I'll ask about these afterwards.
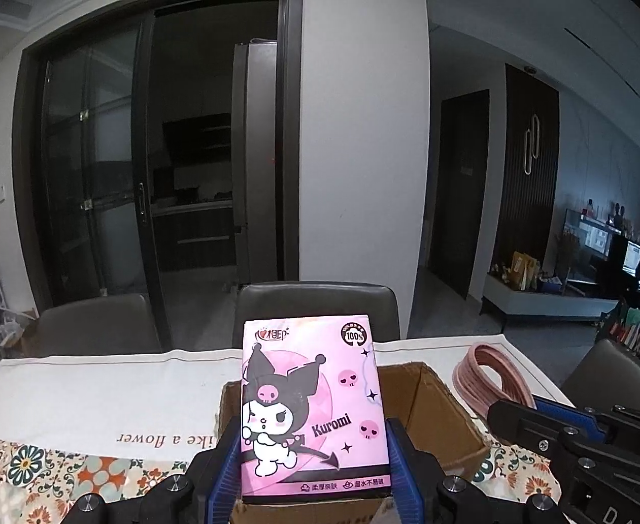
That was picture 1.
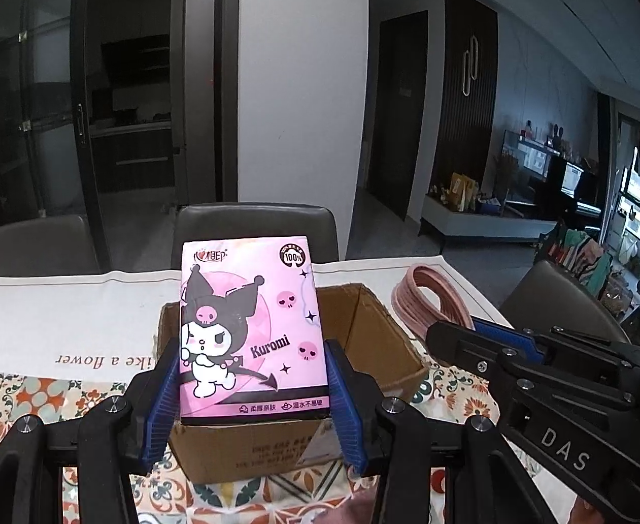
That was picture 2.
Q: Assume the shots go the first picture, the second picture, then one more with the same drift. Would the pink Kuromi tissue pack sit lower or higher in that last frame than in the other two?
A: higher
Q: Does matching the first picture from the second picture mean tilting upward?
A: yes
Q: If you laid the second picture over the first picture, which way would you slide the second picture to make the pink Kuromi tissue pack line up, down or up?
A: down
